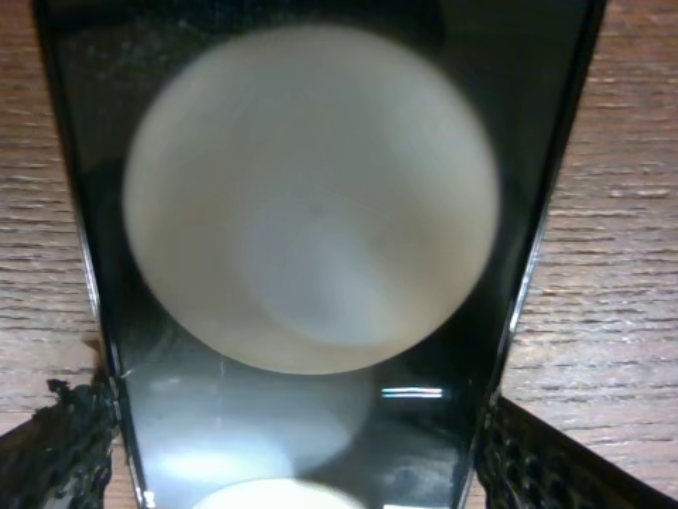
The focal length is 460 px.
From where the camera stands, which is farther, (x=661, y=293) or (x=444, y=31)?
(x=661, y=293)

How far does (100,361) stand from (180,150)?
4.7 cm

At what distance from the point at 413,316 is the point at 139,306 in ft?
0.162

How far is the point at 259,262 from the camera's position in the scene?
7.7 centimetres

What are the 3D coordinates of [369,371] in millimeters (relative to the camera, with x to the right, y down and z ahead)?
(6, 22, 88)

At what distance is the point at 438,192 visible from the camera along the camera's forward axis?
2.92 inches

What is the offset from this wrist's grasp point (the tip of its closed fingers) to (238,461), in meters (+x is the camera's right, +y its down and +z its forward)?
(-0.013, 0.011, 0.003)

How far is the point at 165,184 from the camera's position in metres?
0.071

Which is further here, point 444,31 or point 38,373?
point 38,373

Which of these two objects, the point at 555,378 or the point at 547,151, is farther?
the point at 555,378

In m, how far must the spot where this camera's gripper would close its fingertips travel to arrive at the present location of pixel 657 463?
0.082

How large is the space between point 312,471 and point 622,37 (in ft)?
0.315

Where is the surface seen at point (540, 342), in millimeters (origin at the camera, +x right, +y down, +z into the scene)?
(39, 17, 91)

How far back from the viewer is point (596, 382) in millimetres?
97

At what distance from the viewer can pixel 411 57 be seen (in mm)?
66

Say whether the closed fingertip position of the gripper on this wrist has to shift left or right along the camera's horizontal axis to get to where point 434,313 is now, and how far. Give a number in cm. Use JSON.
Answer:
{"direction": "right", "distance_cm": 2.5}

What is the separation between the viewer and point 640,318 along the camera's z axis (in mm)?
90

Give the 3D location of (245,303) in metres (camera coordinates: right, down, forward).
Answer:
(-0.017, 0.009, 0.080)

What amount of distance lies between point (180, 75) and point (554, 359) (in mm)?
85

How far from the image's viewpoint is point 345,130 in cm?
6.9

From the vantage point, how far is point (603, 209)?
0.080m

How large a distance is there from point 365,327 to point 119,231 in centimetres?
4.6

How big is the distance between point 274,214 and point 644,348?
7.7 centimetres

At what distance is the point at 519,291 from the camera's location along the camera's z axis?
0.278 feet
